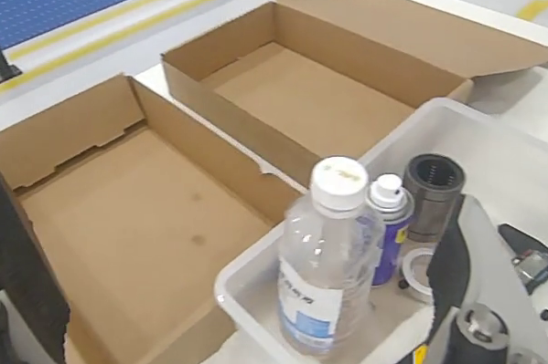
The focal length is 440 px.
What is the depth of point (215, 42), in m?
0.622
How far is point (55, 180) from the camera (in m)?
0.509
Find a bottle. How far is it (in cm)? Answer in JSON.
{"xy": [323, 267], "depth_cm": 25.9}
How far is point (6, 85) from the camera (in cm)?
217.7
